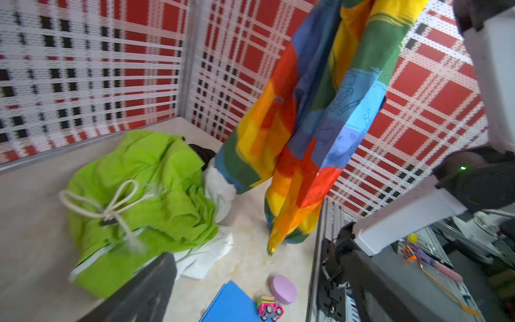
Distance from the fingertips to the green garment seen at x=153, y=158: 375 mm.
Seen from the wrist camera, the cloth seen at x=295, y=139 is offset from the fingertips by 61 mm right.
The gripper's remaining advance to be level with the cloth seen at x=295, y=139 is 216 mm.
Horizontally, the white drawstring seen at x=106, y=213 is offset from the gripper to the left.
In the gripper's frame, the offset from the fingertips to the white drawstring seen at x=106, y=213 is 250 mm left, 119 mm down and 168 mm forward.
